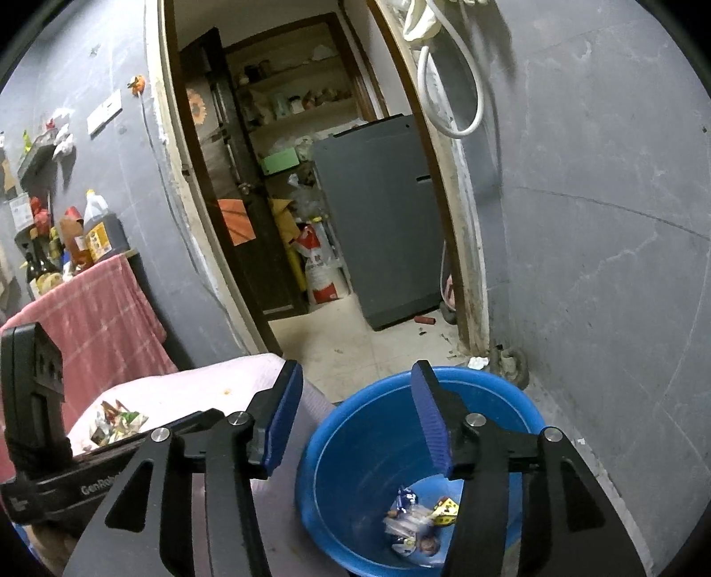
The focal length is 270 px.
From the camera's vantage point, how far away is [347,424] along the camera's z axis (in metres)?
0.325

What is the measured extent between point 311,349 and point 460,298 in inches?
28.82

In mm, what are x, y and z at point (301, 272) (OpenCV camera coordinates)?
(-316, -144, 1668)

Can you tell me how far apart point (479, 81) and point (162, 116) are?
2.744 feet

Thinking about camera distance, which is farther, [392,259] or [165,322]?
[392,259]

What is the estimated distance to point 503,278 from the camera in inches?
29.57

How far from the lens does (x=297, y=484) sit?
23.9cm

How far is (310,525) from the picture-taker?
0.634 feet

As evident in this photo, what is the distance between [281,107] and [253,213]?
89.4 centimetres

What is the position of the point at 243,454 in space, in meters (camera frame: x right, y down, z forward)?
(-0.032, 0.046, 0.065)

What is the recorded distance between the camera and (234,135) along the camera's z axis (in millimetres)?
1237

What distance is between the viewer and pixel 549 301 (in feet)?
1.854

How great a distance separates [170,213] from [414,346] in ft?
3.230

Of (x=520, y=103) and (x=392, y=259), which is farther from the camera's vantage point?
(x=392, y=259)

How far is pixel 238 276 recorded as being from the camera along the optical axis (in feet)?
2.605

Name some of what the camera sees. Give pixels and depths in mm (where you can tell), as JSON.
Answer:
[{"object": "bin", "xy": [511, 395], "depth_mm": 256}, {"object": "red checked cloth", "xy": [102, 320]}, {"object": "grey appliance", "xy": [378, 213], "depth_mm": 1027}]

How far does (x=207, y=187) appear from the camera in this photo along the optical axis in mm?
690

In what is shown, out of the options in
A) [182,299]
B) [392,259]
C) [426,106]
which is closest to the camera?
[426,106]
